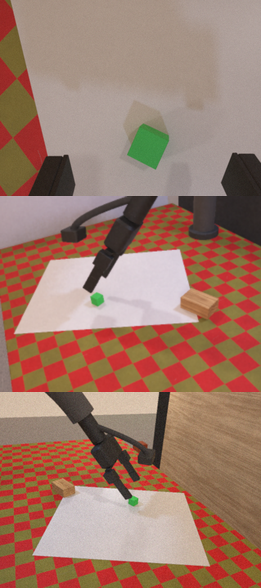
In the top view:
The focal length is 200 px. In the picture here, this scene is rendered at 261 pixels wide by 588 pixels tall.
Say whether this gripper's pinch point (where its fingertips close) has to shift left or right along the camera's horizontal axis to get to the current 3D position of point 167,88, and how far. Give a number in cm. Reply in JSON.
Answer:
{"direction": "right", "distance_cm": 1.8}

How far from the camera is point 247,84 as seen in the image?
0.14 m

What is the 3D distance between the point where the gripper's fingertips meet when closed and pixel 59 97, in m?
0.10

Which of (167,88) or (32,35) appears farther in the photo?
(32,35)

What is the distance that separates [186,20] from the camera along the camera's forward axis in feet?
0.47

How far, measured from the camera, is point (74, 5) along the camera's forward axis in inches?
6.30

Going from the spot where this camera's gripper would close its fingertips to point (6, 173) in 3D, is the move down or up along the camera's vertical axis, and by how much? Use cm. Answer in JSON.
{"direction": "down", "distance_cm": 3.1}

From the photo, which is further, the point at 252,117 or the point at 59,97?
the point at 59,97

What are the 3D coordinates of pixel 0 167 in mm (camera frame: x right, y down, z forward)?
(-113, 60, 170)

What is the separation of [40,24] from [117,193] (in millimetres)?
151

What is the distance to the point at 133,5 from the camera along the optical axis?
15.1 cm

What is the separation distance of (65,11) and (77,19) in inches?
0.52

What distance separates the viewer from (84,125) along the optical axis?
0.512 ft

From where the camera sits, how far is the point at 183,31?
5.64 inches

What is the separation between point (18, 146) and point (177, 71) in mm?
146

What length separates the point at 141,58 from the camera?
0.15 m

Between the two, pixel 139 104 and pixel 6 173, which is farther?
pixel 6 173

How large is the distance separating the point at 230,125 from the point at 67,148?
0.408ft

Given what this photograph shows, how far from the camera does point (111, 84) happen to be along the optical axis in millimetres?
153

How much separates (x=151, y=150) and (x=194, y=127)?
3.8 centimetres

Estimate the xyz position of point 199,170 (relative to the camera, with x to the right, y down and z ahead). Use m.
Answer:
(0.049, 0.051, 0.139)

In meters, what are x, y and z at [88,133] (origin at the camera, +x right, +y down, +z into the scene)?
(-0.033, 0.028, 0.155)

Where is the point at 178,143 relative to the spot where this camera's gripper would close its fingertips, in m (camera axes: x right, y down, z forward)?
(0.026, -0.001, 0.050)

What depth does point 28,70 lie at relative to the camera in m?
0.17

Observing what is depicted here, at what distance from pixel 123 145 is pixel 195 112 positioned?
0.192 ft
